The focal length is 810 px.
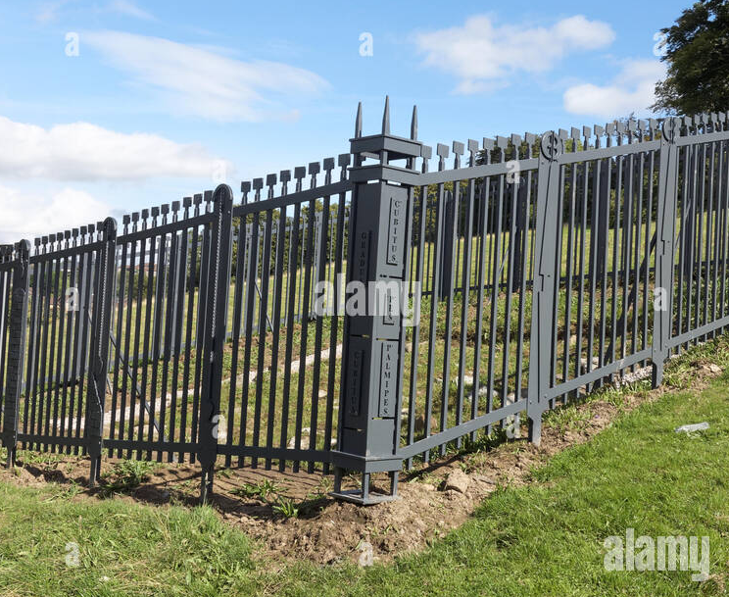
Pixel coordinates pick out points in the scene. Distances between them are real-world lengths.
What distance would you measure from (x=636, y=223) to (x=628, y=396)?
154 cm

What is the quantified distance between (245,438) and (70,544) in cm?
147

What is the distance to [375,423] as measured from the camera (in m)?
5.31

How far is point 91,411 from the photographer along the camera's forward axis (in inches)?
304

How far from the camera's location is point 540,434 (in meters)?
6.51

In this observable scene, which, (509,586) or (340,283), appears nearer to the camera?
(509,586)

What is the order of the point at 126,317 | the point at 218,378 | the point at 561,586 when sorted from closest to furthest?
the point at 561,586 < the point at 218,378 < the point at 126,317

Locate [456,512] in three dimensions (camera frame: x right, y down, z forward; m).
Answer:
(0.62, 1.45, 5.44)

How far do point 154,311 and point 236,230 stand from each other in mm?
1322

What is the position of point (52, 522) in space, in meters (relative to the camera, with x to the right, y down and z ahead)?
(-2.38, 1.71, 6.12)

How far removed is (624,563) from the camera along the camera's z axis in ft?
15.2

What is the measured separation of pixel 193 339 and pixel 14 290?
3.14 meters

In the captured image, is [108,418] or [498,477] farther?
[108,418]

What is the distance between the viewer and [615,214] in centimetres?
722

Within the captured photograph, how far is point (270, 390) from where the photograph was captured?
5.92 metres

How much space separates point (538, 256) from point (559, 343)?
207 cm

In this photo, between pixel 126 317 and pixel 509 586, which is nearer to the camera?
pixel 509 586

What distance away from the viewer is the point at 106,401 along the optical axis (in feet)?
27.5

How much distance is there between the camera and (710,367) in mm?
7841

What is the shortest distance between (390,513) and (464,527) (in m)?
0.49

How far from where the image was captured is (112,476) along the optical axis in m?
7.44

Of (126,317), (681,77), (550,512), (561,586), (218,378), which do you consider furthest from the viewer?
(681,77)

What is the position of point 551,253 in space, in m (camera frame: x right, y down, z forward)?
(1.47, -0.35, 6.44)
